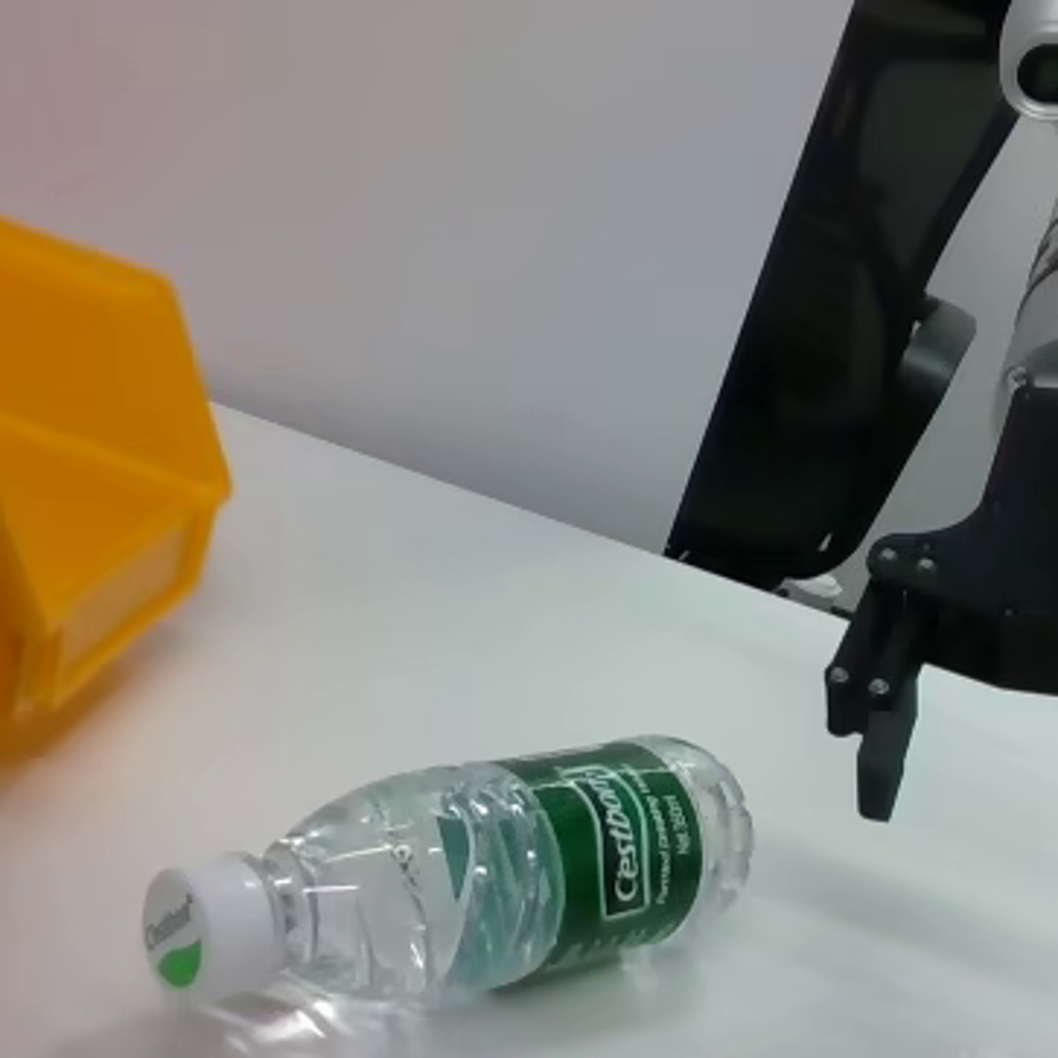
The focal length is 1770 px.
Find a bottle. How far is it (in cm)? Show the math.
Position in the image: (447, 881)
Endpoints: (422, 770), (472, 992)
Span in pixels = √((472 − 422)² + (992 − 770)²) = 228 px
True span ≈ 5.8 cm
Distance from the camera = focal length × true span ÷ span in pixels = 1770 × 5.8 ÷ 228 = 45.0 cm
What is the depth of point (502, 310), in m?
0.847
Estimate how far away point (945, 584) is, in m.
0.444
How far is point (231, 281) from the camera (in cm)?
84.1
